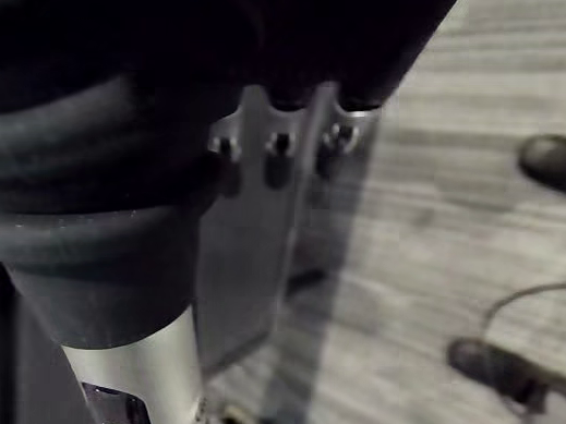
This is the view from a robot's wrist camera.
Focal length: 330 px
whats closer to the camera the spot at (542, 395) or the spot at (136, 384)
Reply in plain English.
the spot at (136, 384)
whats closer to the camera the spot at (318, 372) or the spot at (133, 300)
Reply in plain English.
The spot at (133, 300) is closer.
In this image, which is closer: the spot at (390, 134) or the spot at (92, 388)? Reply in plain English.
Going with the spot at (92, 388).
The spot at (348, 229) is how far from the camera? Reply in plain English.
I'd estimate 584 mm.
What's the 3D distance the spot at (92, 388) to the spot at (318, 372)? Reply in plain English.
It comes to 634 mm.
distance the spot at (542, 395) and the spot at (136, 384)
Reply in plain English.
It's about 593 mm.
